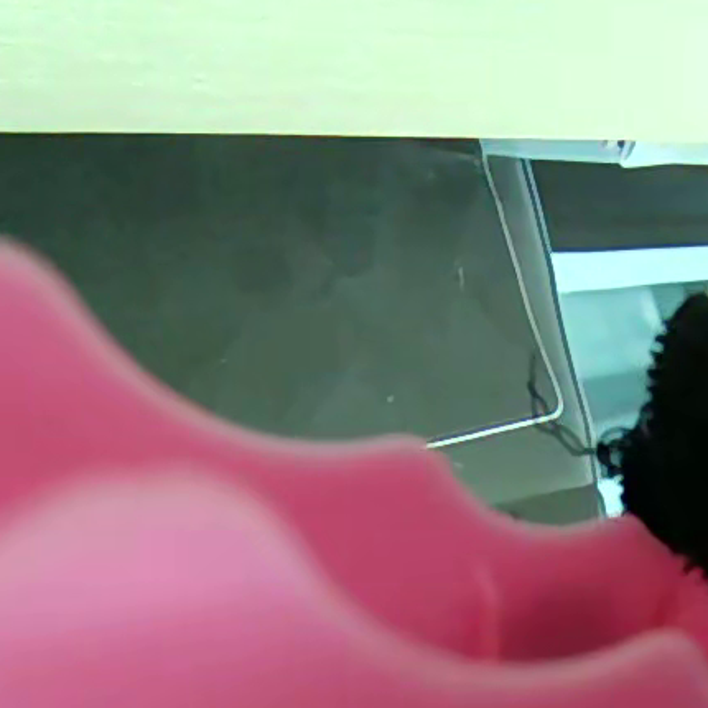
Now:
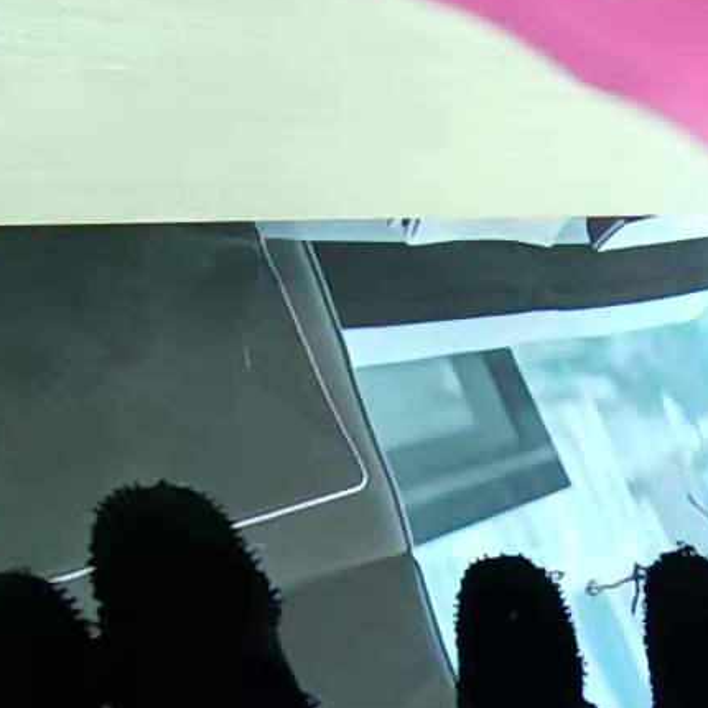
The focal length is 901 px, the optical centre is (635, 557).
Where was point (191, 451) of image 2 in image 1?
[402, 366]
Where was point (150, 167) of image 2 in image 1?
[402, 82]
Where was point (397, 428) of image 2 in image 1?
[595, 358]
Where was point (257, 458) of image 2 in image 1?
[460, 377]
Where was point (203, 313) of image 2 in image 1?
[425, 229]
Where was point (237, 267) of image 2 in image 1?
[460, 183]
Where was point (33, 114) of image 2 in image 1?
[308, 27]
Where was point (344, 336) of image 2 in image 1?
[553, 259]
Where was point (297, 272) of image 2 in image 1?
[513, 191]
